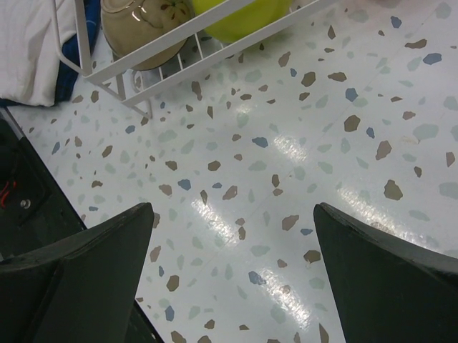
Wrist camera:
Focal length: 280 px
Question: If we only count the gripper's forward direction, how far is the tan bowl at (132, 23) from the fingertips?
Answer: Around 8.9 in to go.

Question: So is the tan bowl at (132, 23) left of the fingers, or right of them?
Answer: For the tan bowl at (132, 23), it's left.

